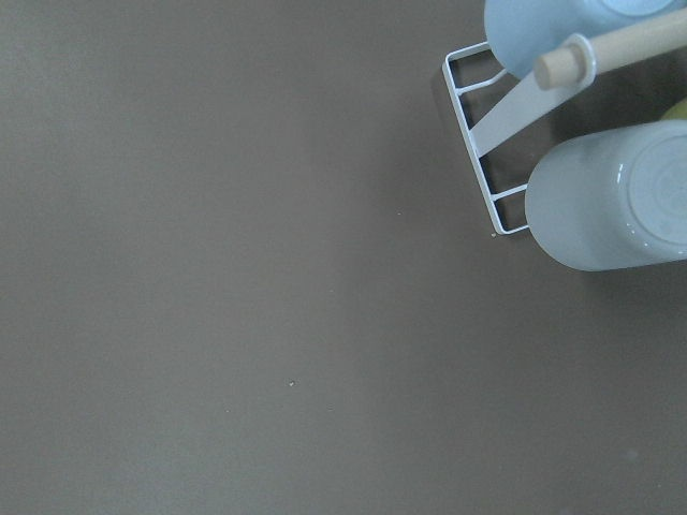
estimated depth of the light blue cup seen at 537,26 (centimetres) = 23.2
point 269,392 vs the grey-blue cup seen at 612,205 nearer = grey-blue cup seen at 612,205
range to point 32,411 (centimetres) = 36.9
viewer distance to point 459,256 (centimetres) = 35.9
point 502,47 depth value (centimetres) = 26.7
range to point 301,366 (centimetres) = 36.4
